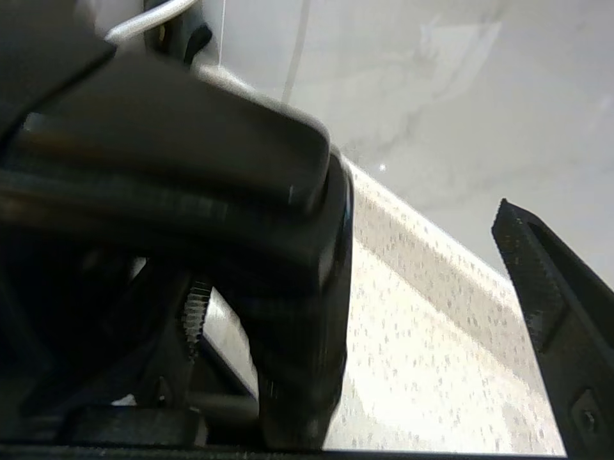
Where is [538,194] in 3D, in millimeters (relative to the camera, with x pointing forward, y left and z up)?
(237, -138, 21)

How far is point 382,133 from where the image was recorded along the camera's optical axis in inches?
11.94

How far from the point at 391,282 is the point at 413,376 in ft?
0.252

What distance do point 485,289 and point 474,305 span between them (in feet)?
0.050

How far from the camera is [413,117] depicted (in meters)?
0.280

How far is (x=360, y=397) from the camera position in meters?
0.241

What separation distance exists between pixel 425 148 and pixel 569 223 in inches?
4.00

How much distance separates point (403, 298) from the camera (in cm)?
30.3

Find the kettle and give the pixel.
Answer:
(130, 211)

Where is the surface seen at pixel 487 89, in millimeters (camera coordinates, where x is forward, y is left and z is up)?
(239, -107, 83)

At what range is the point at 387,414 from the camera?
0.236 metres

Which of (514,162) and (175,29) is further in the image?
(175,29)

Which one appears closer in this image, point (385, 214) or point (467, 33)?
point (467, 33)

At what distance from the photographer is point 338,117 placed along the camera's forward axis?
12.99 inches

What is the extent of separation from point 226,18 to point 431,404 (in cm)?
36.7

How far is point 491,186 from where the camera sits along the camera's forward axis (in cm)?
25.7

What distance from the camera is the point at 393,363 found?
26.1 cm

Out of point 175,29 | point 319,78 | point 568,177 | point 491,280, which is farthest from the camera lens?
point 175,29
